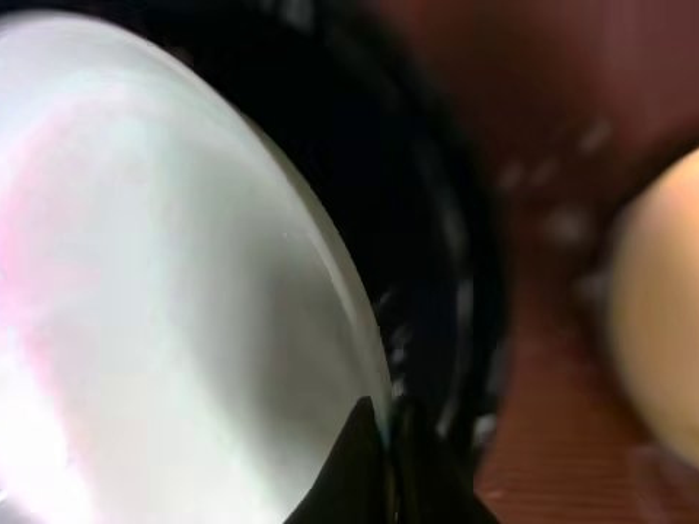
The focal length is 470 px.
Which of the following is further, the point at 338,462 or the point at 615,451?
the point at 615,451

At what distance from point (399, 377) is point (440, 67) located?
166 mm

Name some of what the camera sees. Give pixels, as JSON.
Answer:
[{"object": "mint-green plate", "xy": [105, 262]}]

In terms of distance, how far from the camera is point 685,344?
25.6 cm

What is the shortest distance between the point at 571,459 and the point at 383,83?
8.73 inches

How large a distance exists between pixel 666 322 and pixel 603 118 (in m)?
0.121

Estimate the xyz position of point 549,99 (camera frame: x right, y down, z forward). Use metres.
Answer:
(0.113, -0.092, 0.259)

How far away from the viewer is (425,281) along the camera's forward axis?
23.9cm

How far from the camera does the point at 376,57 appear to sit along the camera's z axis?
23.8 cm

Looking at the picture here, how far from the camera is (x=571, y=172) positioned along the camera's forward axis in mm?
258

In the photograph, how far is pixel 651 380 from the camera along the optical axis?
0.830ft

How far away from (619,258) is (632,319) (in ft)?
0.114

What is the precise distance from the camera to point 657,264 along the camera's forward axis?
25.7 cm

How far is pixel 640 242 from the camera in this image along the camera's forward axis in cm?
25.7

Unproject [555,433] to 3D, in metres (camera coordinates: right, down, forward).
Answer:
(0.111, 0.092, 0.247)

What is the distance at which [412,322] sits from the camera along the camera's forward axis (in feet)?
0.776

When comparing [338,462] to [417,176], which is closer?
[338,462]
